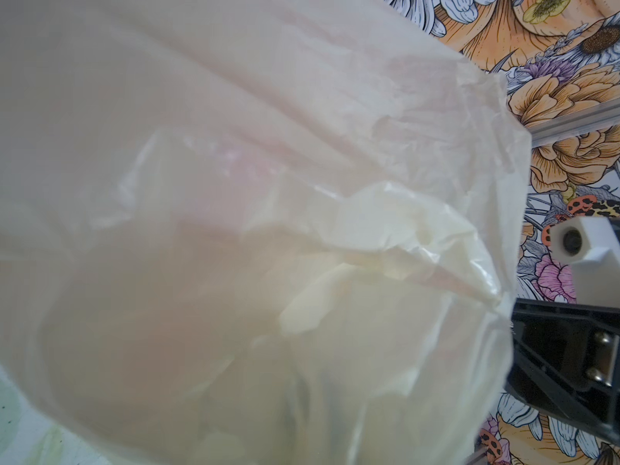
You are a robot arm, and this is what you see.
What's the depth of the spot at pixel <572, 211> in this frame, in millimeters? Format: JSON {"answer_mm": 613}
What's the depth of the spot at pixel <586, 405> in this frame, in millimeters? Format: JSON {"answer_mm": 145}
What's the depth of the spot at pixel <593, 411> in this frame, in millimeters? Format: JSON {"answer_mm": 144}
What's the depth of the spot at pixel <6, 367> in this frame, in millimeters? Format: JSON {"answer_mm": 165}
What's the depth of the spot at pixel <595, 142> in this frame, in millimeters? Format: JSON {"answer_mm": 608}
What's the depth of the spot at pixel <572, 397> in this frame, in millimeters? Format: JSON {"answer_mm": 146}
